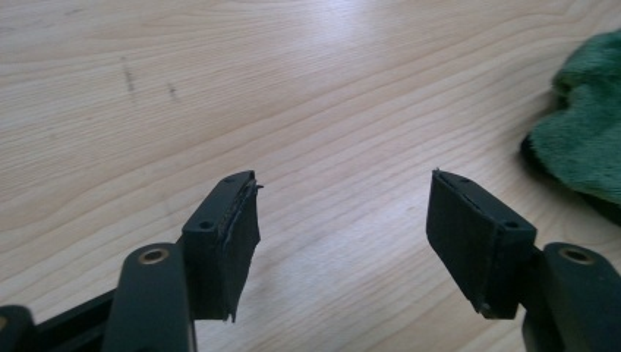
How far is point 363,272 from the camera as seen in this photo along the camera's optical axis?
0.142 m

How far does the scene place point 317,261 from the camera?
143mm

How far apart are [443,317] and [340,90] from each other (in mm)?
131

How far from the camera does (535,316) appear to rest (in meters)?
0.063

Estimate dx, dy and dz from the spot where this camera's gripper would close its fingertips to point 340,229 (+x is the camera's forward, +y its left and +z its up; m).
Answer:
(0.037, -0.005, -0.018)

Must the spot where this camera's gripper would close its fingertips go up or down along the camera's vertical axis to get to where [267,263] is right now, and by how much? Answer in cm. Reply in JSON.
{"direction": "down", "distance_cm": 3.1}

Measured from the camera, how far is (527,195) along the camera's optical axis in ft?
0.544

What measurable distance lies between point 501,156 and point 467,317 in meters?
0.091

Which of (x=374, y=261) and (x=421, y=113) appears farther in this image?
(x=421, y=113)

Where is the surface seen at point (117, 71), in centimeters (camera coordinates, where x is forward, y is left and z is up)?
(18.8, 11.5, 6.3)

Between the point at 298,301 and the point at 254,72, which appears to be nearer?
the point at 298,301

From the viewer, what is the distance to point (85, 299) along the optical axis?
0.130 metres

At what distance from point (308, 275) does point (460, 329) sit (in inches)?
2.69

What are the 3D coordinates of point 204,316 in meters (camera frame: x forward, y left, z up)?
(0.074, 0.025, -0.033)

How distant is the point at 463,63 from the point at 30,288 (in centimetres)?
26.0

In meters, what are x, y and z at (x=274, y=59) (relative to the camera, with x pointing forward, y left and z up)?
(0.200, 0.023, 0.073)

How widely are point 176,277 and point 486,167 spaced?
0.546 ft

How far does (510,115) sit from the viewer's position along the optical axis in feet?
0.626

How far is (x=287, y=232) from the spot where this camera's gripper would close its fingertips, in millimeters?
45

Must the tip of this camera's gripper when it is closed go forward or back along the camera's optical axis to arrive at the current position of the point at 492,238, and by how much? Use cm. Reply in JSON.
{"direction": "back", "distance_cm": 4.4}

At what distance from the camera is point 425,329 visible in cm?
13.3

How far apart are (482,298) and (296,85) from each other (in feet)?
0.497

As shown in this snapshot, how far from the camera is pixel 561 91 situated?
178 mm

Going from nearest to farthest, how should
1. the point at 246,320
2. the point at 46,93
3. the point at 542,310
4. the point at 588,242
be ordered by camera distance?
the point at 542,310, the point at 246,320, the point at 588,242, the point at 46,93

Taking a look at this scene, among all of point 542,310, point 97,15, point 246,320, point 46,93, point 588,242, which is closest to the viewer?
point 542,310

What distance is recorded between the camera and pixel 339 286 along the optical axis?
0.455 feet

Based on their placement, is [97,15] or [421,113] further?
[97,15]
